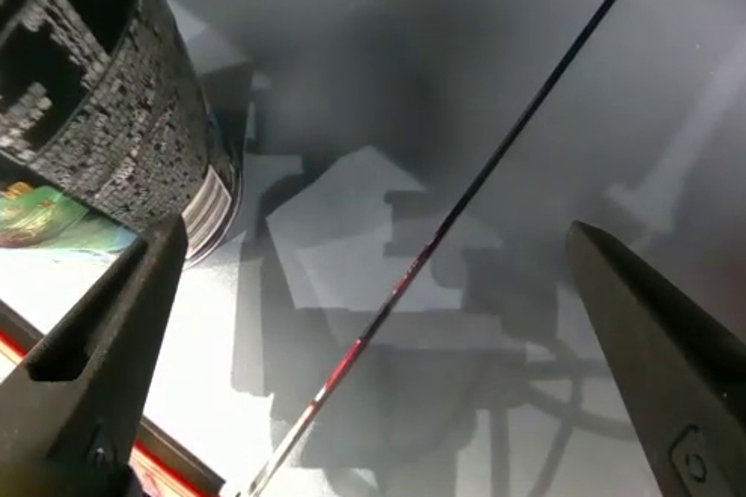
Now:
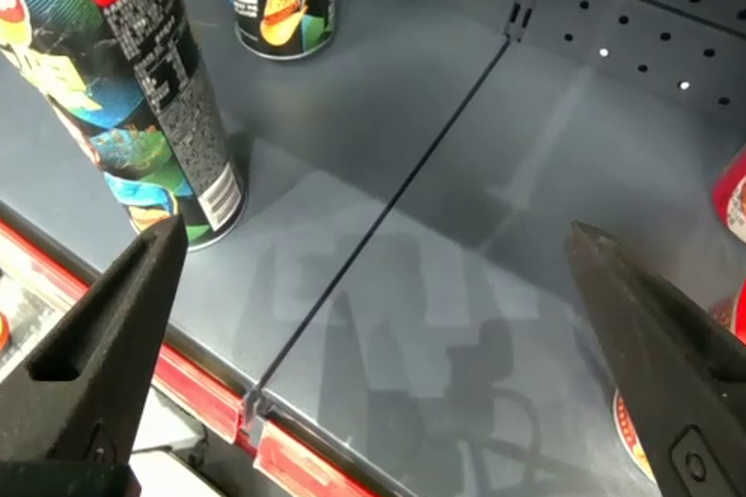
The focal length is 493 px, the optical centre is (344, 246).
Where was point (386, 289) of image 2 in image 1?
[452, 354]
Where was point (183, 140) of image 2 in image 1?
[110, 180]
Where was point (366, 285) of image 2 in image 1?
[423, 345]
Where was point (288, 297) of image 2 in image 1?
[304, 360]
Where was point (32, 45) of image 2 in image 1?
out of view
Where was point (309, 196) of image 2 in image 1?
[338, 188]
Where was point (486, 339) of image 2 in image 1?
[592, 440]
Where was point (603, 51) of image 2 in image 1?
out of view
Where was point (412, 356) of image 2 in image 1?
[485, 463]
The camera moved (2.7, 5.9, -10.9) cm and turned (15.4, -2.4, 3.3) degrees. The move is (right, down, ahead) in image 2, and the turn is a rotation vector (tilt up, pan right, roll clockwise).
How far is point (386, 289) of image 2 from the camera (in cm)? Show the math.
Same point in image 1: (452, 354)
Lens distortion: small
Corrected for the turn = (452, 354) rotated by (-15.4, 2.4, -3.3) degrees = (497, 499)
Shift in y = 499 − 289 = 210 px
Pixels from centre = 499 − 246 = 253 px
Depth = (focal length × move down − pixels from centre × move ahead) ÷ shift = (493 × 5.9 − 253 × (-10.9)) ÷ 210 = (2908.7 − (-2757.7)) ÷ 210 = 5666.4 ÷ 210 = 27.0 cm
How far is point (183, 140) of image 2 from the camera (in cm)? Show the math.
Same point in image 1: (110, 180)
Lens distortion: small
Corrected for the turn = (110, 180) rotated by (-15.4, 2.4, -3.3) degrees = (135, 326)
Shift in y = 326 − 140 = 186 px
Pixels from centre = 326 − 246 = 80 px
Depth = (focal length × move down − pixels from centre × move ahead) ÷ shift = (493 × 5.9 − 80 × (-10.9)) ÷ 186 = (2908.7 − (-872)) ÷ 186 = 3780.7 ÷ 186 = 20.3 cm
